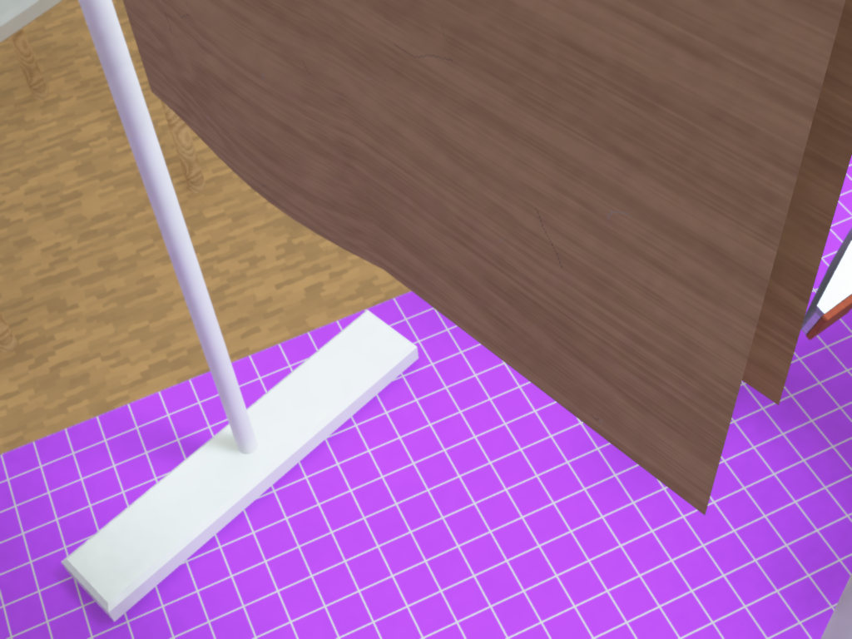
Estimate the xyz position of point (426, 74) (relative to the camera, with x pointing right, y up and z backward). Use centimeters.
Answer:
(0.0, 4.0, -19.6)

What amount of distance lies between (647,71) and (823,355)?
364 millimetres

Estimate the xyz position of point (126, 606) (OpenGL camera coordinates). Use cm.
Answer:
(-11.0, -10.5, -43.9)

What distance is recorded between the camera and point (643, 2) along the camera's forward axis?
0.497 feet

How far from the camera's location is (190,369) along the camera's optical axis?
164.8 cm

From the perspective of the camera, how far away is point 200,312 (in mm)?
398

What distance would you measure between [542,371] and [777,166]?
0.278 ft

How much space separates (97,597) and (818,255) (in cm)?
33.1

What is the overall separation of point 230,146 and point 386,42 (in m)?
0.080

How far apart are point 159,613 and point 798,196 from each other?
0.332 meters

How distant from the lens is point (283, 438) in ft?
1.547

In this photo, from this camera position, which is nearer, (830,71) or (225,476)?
(830,71)

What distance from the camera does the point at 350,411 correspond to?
19.09 inches

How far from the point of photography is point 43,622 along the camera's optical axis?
442 mm

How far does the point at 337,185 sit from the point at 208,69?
0.131ft

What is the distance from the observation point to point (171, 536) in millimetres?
448

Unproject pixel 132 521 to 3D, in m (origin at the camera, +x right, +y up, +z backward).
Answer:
(-0.111, -0.076, -0.453)

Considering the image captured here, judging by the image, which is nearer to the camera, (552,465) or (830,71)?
(830,71)

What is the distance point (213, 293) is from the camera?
1730mm

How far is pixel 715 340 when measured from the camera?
18.2 centimetres

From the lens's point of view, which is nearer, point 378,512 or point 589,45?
point 589,45
